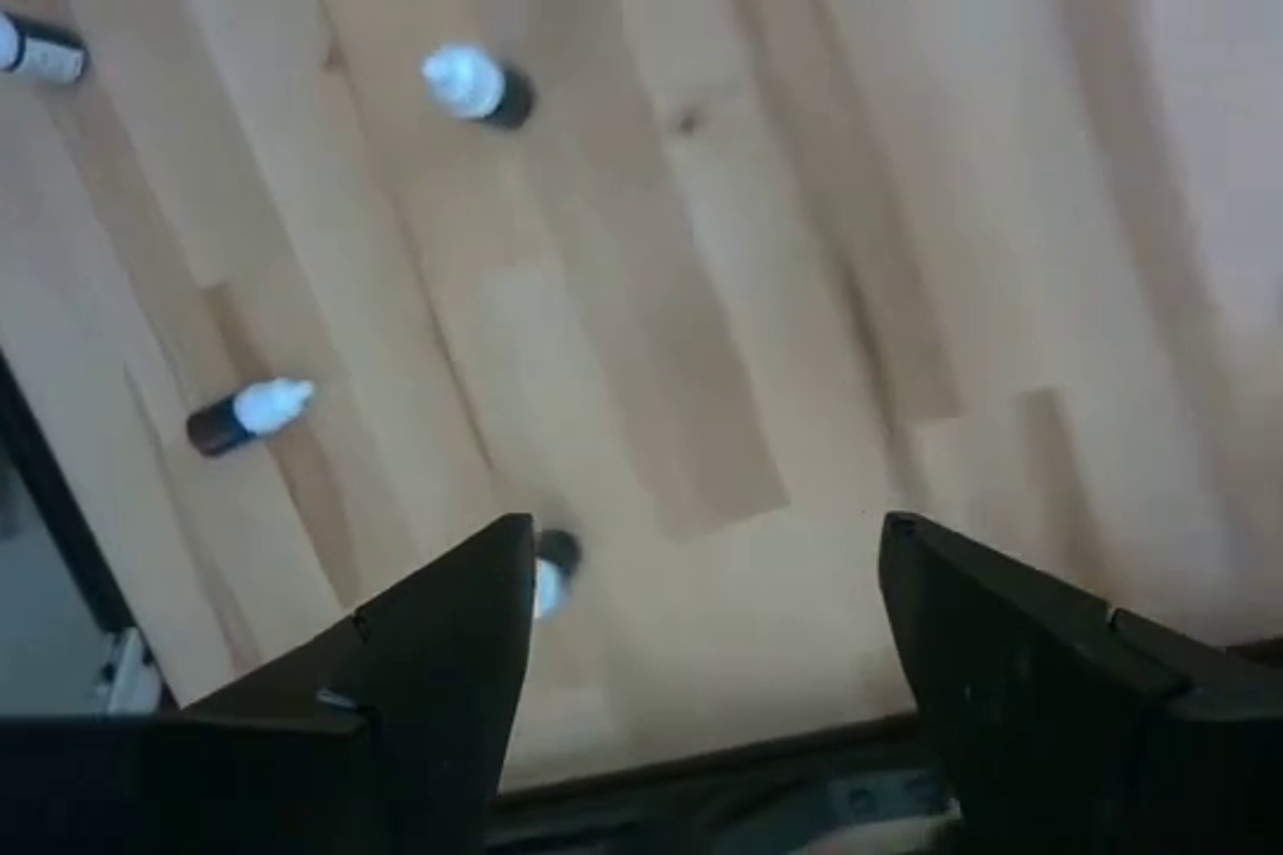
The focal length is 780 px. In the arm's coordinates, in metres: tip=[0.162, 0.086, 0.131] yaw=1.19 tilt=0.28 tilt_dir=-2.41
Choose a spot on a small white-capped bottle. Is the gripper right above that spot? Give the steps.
Small white-capped bottle: pixel (478, 86)
Spot straight below the gripper: (800, 381)
Gap right in the picture ≈ -0.087 m
Gap up in the picture ≈ 0.083 m
Picture right, in the arm's axes = (cos(yaw), sin(yaw)) = (cos(1.19), sin(1.19)) = (0.372, 0.928)
Picture up, in the arm's axes = (-sin(yaw), cos(yaw)) = (-0.928, 0.372)
Move = gap right × picture right + gap up × picture up = -0.087 × (0.372, 0.928) + 0.083 × (-0.928, 0.372) = (-0.109, -0.050) m
New position = tip + move = (0.162, 0.086) + (-0.109, -0.050) = (0.053, 0.036) m
Distance to move = √((-0.109)² + (-0.050)²) = 0.120 m
Lined up (within 0.02 m)? 0.120 ≥ 0.02, so no
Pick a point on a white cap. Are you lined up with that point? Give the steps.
White cap: pixel (267, 402)
Spot straight below the gripper: (800, 381)
Gap right in the picture ≈ -0.180 m
Gap up in the picture ≈ -0.012 m
Picture right, in the arm's axes = (cos(yaw), sin(yaw)) = (cos(1.19), sin(1.19)) = (0.372, 0.928)
Picture up, in the arm's axes = (-sin(yaw), cos(yaw)) = (-0.928, 0.372)
Move = gap right × picture right + gap up × picture up = -0.180 × (0.372, 0.928) + (-0.012) × (-0.928, 0.372) = (-0.056, -0.172) m
New position = tip + move = (0.162, 0.086) + (-0.056, -0.172) = (0.106, -0.086) m
Distance to move = √((-0.056)² + (-0.172)²) = 0.181 m
Lined up (within 0.02 m)? 0.181 ≥ 0.02, so no
